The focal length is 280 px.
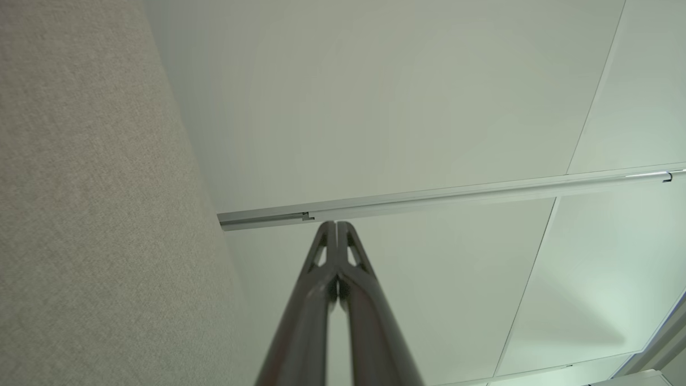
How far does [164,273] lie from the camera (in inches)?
10.13

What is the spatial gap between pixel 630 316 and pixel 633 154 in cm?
85.2

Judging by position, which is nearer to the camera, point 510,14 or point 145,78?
point 145,78

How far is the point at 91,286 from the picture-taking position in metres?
0.175

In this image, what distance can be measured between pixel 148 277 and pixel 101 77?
0.546 ft

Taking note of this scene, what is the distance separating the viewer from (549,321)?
1.132 metres

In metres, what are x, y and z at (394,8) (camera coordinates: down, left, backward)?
(-0.366, -0.103, -0.562)

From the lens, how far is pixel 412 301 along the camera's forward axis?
0.984 m

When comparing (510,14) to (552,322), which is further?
(552,322)

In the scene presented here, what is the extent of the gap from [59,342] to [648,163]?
1.261 m

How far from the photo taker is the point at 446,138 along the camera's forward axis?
707mm

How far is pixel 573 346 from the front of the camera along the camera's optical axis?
1202 millimetres

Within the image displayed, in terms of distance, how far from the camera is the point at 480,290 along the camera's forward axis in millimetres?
987

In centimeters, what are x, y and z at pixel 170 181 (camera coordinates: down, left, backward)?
(-1.3, 18.5, -29.5)

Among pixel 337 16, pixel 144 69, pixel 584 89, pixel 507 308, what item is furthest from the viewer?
pixel 507 308

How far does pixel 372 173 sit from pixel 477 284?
23.71 inches

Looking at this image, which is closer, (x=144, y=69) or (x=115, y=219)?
(x=115, y=219)

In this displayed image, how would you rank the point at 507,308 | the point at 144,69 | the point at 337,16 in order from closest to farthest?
the point at 144,69 < the point at 337,16 < the point at 507,308

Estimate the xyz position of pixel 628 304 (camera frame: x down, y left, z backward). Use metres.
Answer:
(0.483, -1.241, -1.116)

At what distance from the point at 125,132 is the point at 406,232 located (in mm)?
739

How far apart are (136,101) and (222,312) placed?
28.5 cm

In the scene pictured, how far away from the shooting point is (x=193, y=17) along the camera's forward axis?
52.6 centimetres

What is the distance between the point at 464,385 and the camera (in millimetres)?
1280
